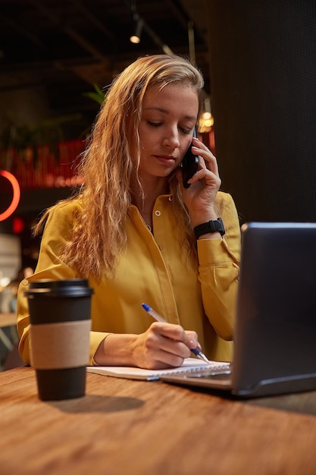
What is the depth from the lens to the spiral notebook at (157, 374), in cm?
139.6
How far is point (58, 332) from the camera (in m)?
1.077
